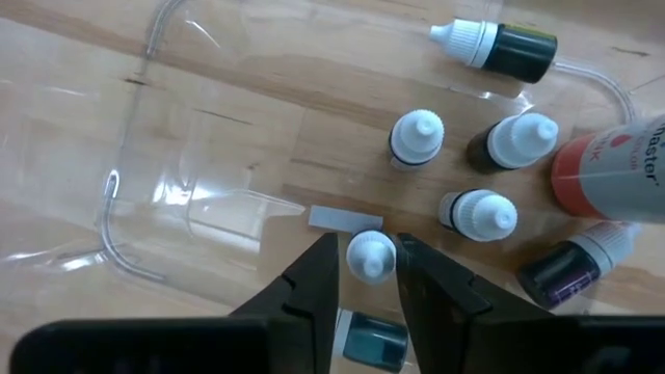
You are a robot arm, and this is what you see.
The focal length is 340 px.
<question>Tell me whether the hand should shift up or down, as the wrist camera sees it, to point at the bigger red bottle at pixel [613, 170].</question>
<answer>Move up in the image.</answer>
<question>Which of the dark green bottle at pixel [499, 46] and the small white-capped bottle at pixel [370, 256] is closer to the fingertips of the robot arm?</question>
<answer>The small white-capped bottle is closer.</answer>
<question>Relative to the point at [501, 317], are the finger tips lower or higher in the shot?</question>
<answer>The finger tips are higher in the shot.</answer>
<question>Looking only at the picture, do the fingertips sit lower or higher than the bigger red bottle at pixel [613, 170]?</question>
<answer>The fingertips are lower in the picture.</answer>
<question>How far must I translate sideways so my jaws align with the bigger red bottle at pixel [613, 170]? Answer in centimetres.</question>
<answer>Best guess: 7.8 centimetres right.</answer>
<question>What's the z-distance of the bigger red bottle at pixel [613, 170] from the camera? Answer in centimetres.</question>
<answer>Estimated at 10.7 centimetres.</answer>
